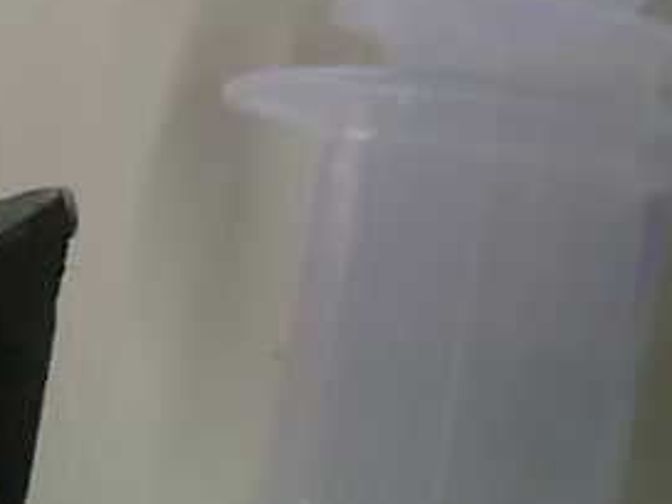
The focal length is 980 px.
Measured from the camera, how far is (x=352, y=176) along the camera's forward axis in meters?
0.099

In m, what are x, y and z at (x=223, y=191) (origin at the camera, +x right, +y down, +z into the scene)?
(-0.015, -0.008, 0.127)

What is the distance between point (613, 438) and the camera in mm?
94

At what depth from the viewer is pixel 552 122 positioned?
0.296 feet

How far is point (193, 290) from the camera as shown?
128 mm

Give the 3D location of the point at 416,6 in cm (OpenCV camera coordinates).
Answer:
(0.8, -2.4, 9.4)

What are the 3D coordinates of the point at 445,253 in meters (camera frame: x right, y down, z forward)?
(0.010, 0.000, 0.093)

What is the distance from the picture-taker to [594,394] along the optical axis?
93 mm

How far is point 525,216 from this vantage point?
9.1 cm

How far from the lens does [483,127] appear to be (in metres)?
0.090

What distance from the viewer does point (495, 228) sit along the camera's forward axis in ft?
0.301

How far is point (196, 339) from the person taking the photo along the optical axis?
127 millimetres
